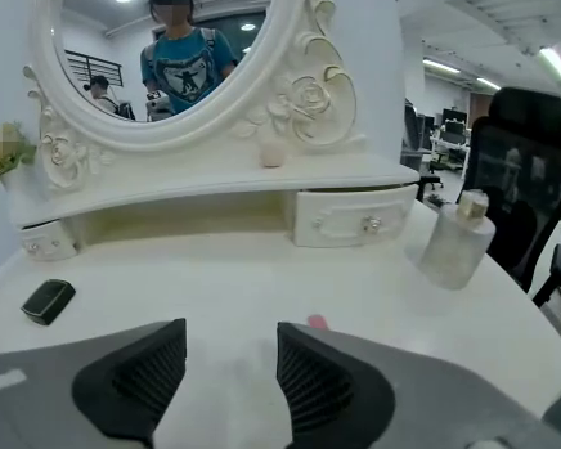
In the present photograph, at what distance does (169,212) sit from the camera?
34.3 cm

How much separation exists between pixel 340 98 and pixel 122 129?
14.89 inches

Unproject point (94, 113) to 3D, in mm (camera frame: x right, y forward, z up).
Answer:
(-326, 225, 215)

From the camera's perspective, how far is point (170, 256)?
0.244 metres

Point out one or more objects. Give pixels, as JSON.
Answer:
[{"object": "compact", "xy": [48, 300]}]

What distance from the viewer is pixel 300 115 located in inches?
11.98

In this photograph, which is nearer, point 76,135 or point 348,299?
point 348,299

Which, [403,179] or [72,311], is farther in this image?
[403,179]

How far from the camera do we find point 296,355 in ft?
0.261

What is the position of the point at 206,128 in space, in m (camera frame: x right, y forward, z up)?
(-0.114, 0.282, 0.160)

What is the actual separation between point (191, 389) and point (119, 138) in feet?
1.274

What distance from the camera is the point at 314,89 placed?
0.940ft

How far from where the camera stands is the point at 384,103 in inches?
13.20

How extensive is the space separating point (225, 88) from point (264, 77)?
62 millimetres

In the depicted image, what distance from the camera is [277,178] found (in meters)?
0.238

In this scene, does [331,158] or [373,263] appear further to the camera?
[331,158]

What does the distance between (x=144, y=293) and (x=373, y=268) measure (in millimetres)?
273

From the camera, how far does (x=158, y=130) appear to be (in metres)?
0.265
